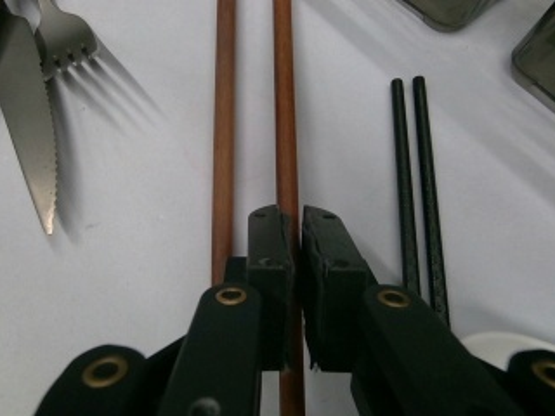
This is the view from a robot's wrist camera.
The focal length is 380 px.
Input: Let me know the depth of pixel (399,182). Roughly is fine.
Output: 131 millimeters from the camera.
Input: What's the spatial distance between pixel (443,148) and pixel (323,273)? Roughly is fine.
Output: Close to 88 millimeters.
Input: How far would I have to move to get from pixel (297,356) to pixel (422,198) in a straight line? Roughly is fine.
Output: That's roughly 73 millimeters.
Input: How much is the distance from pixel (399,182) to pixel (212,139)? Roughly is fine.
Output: Best guess: 68 millimeters.
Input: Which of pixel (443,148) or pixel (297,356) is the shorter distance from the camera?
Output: The closer one is pixel (297,356).
